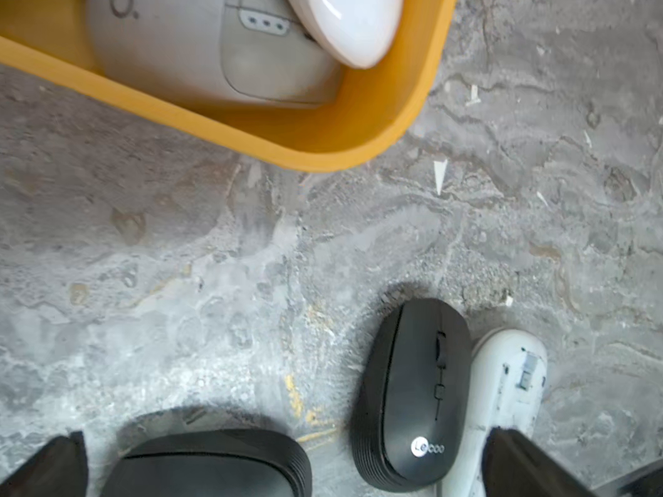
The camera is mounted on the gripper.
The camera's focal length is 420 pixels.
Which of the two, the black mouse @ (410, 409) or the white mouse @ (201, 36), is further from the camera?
the black mouse
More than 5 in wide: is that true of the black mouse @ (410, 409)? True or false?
false
